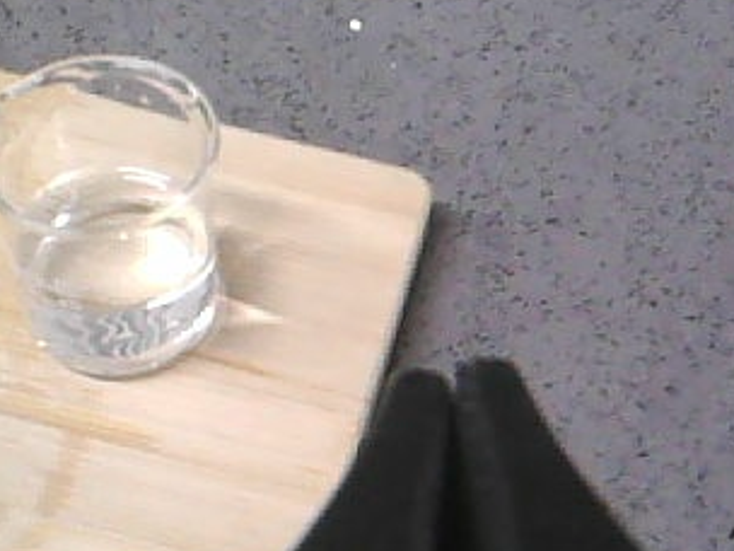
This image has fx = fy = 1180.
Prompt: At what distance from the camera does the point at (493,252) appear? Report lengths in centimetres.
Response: About 33.1 cm.

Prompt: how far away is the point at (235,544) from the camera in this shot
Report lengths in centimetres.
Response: About 26.1 cm.

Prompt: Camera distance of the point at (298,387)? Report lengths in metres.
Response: About 0.282 m.

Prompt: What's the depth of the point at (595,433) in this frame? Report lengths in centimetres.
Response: About 30.0 cm.

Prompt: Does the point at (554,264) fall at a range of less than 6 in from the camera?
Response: No.

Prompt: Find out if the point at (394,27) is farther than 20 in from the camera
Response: No.

